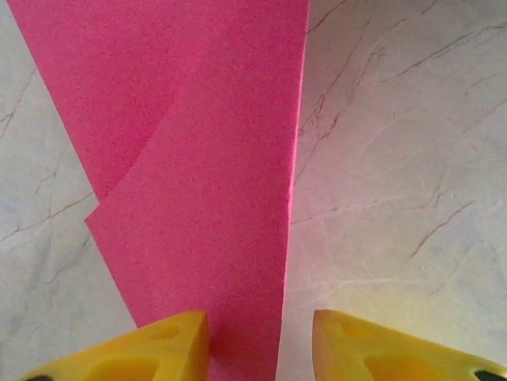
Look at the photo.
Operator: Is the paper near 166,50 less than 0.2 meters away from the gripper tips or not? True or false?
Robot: true
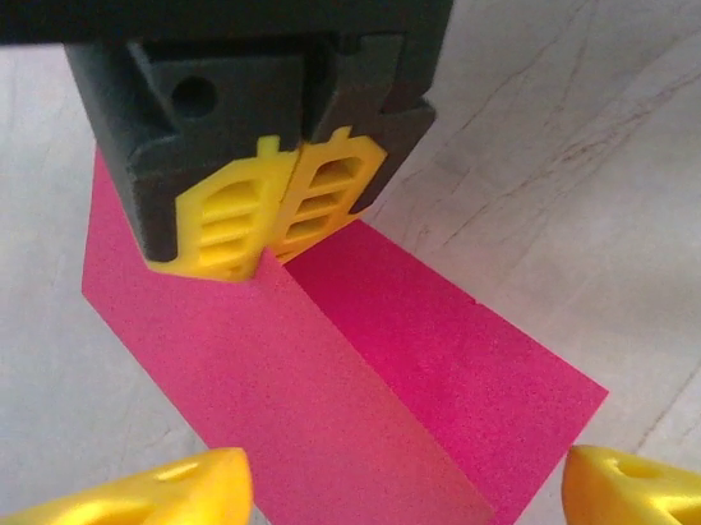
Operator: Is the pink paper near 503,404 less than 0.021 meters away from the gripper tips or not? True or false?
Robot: false
